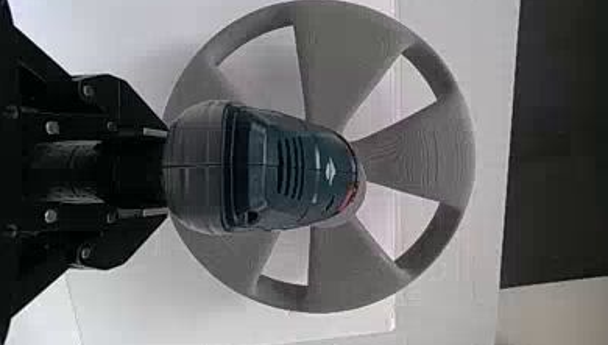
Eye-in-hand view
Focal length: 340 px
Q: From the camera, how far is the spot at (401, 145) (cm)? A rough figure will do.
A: Roughly 30 cm.
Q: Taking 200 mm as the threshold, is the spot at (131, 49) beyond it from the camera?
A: Yep.
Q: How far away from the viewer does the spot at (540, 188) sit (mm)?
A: Roughly 1133 mm.
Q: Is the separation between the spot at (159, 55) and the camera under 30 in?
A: Yep.
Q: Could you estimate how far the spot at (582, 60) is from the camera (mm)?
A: Roughly 1045 mm.
